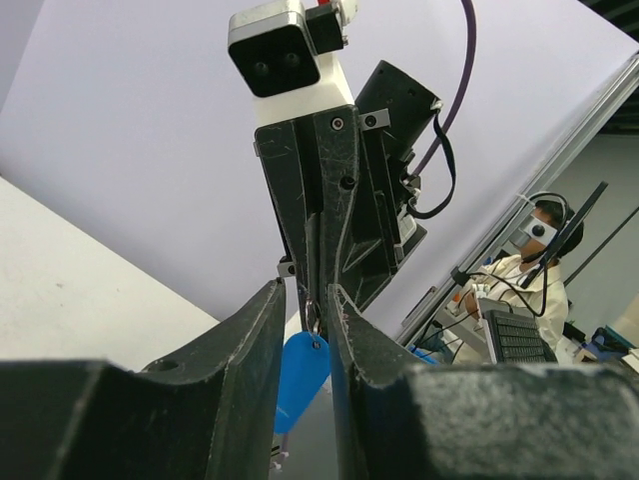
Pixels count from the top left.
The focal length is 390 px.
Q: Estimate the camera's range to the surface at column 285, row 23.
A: 19.3cm
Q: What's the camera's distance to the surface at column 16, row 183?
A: 89.5cm
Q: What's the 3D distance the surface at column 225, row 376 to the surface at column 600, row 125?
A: 88.8cm
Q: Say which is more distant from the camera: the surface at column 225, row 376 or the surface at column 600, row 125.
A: the surface at column 600, row 125
